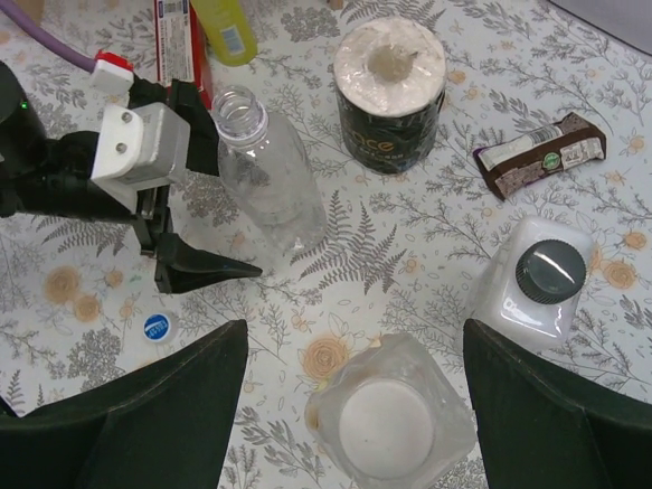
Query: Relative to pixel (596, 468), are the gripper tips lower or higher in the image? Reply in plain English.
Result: In the image, the gripper tips appear higher than pixel (596, 468).
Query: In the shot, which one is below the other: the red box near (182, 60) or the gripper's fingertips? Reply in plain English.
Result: In the shot, the gripper's fingertips are below the red box near (182, 60).
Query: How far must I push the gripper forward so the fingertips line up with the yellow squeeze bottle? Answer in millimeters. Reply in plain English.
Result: Still 409 millimeters.
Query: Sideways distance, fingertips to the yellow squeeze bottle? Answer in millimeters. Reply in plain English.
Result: It comes to 139 millimeters left.
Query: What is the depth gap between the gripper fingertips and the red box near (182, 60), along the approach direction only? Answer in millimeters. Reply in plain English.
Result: Around 393 millimeters to go.
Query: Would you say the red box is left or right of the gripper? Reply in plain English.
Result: That's left.
